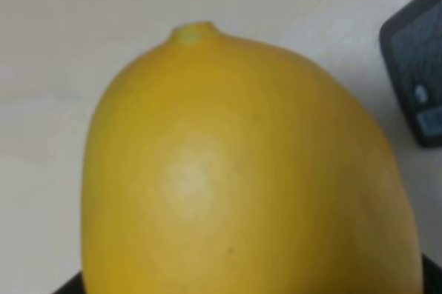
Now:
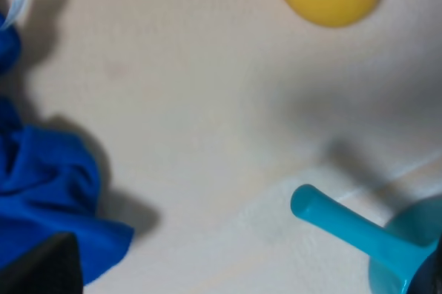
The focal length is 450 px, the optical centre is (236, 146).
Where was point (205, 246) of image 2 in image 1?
out of view
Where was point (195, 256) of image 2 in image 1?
out of view
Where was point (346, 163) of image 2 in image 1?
out of view
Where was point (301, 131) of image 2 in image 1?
out of view
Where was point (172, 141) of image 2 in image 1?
out of view
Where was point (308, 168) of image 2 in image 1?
out of view
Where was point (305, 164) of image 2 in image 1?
out of view
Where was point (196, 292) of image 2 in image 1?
out of view
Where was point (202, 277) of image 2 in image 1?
out of view
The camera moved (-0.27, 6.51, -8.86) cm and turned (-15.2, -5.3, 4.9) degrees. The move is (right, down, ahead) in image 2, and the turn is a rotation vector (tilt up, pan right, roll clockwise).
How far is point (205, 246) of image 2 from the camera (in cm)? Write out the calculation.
Same point in image 1: out of view, so can't triangulate
Estimated depth ≈ 28.4 cm
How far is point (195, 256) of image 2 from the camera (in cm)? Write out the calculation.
Same point in image 1: out of view, so can't triangulate
Estimated depth ≈ 28.5 cm
